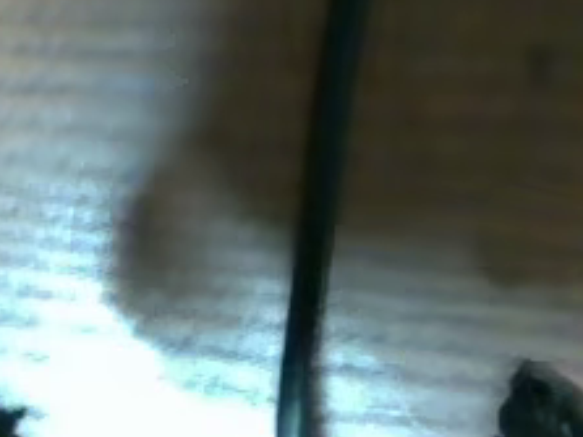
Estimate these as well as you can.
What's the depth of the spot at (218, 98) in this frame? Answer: 11.2 cm
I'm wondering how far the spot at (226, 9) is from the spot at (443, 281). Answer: 4.6 cm
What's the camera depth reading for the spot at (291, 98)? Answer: 11.1 cm
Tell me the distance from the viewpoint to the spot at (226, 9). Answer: 10.9 cm
